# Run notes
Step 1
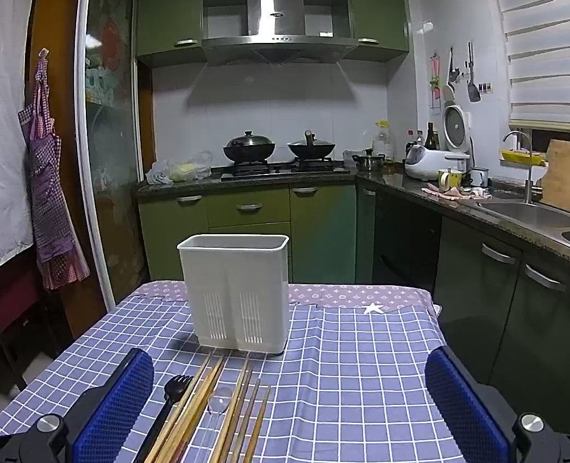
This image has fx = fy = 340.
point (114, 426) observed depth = 7.5 cm
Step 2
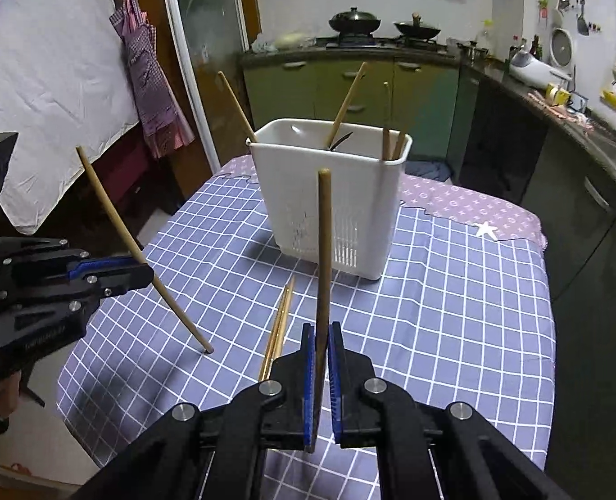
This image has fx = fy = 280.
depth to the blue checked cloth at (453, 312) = 27.1 cm
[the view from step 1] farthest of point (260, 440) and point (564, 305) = Point (564, 305)
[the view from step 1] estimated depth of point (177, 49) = 173.8 cm
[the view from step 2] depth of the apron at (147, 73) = 83.5 cm
